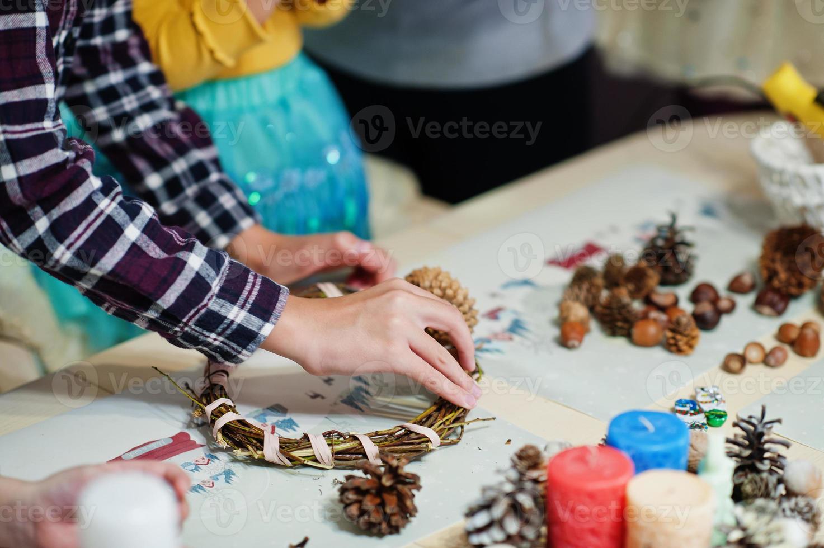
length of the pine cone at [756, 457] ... 6.9 cm
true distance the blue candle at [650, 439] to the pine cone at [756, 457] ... 9.4 cm
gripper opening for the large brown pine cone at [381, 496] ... 6.0 cm
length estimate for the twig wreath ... 24.3 cm
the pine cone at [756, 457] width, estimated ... 4.4 cm
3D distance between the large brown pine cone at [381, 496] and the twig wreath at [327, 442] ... 8.6 cm
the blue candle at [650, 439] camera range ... 89.9 cm
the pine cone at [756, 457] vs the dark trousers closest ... the pine cone
